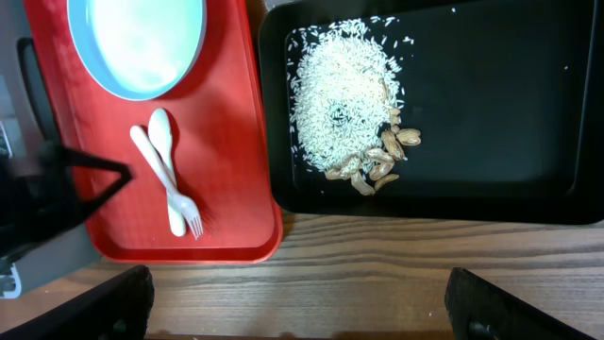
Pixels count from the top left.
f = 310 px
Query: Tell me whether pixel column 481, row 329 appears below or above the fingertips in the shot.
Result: below
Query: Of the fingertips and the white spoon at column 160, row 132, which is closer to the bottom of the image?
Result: the fingertips
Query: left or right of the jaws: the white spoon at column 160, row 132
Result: left
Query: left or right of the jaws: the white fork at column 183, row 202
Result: left
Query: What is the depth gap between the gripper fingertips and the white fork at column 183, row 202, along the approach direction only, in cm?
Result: 24.6 centimeters
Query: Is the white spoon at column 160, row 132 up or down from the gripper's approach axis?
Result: down
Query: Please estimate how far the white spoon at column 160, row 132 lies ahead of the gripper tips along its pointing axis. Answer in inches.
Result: 10.8 inches
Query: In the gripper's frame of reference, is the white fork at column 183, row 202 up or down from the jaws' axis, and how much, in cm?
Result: 11.8 centimeters down
